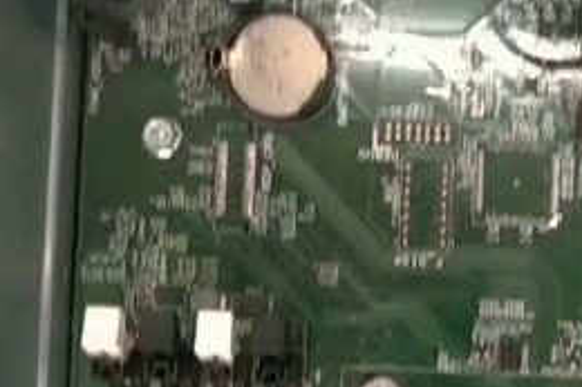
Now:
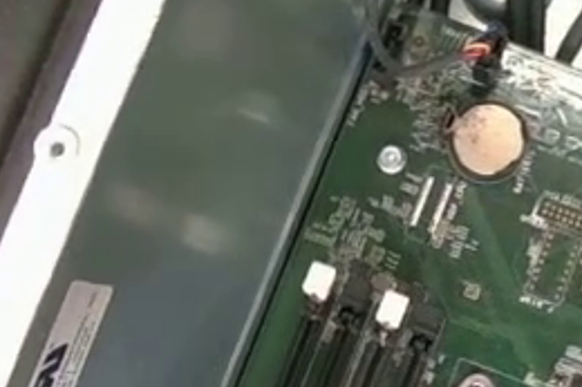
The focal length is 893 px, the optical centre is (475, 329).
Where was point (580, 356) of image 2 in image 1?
[501, 310]
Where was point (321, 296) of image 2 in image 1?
[112, 351]
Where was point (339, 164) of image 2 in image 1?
[96, 168]
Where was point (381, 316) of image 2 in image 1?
[203, 350]
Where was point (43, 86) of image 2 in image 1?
out of view
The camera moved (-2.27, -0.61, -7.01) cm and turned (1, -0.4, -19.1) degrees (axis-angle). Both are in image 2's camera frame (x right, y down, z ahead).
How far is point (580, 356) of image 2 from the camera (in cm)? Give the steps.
Same point in image 1: (501, 310)
Lens distortion: small
Without the rotation = (501, 310) rotated by (-1, 0.4, 19.1) degrees = (509, 336)
Parallax in x = 509 − 580 = -71 px
Pixels from centre = 509 − 475 = 34 px
Depth = (focal length × move right − pixels from centre × move ahead) ÷ parallax = (893 × (-2.27) − 34 × (-7.01)) ÷ (-71) = (-2027.11 − (-238.34)) ÷ (-71) = -1788.77 ÷ (-71) = 25.2 cm
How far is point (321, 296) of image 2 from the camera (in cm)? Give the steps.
Same point in image 1: (112, 351)
Lens distortion: small
Without the rotation = (112, 351) rotated by (-1, 0.4, 19.1) degrees = (130, 248)
Parallax in x = 130 − 321 = -191 px
Pixels from centre = 130 − 475 = -345 px
Depth = (focal length × move right − pixels from centre × move ahead) ÷ parallax = (893 × (-2.27) − (-345) × (-7.01)) ÷ (-191) = (-2027.11 − 2418.45) ÷ (-191) = -4445.56 ÷ (-191) = 23.3 cm
